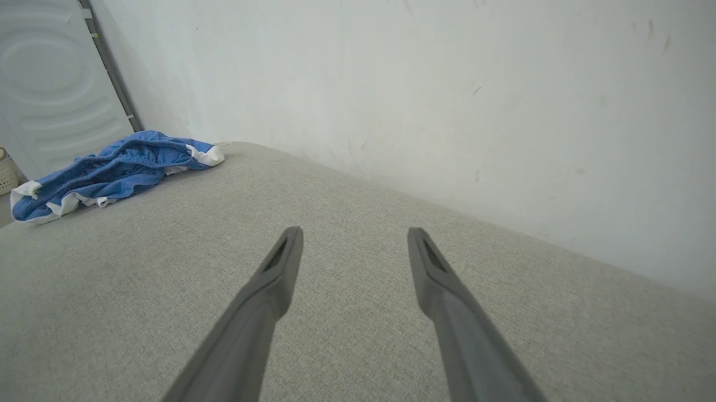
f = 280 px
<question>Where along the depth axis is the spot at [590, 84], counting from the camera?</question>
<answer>30.4 centimetres.</answer>
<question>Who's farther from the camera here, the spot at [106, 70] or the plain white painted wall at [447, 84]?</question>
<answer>The spot at [106, 70].</answer>
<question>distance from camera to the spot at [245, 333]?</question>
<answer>6.6 centimetres.</answer>
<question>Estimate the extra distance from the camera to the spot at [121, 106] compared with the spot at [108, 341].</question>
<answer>119.6 centimetres.</answer>
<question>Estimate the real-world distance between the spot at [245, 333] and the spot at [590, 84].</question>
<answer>42.1 centimetres.</answer>
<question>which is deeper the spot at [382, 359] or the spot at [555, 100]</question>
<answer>The spot at [555, 100].</answer>
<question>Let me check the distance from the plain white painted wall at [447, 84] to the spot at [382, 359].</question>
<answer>39.0 centimetres.</answer>
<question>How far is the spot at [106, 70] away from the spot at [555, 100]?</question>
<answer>187.0 centimetres.</answer>
